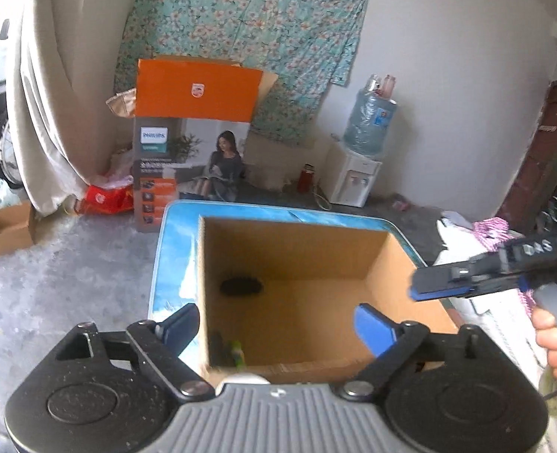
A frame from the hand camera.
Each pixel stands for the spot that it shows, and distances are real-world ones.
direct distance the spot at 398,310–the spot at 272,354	21 cm.
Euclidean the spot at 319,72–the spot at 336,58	15 cm.
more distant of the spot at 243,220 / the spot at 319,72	The spot at 319,72.
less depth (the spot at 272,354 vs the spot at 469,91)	The spot at 272,354.
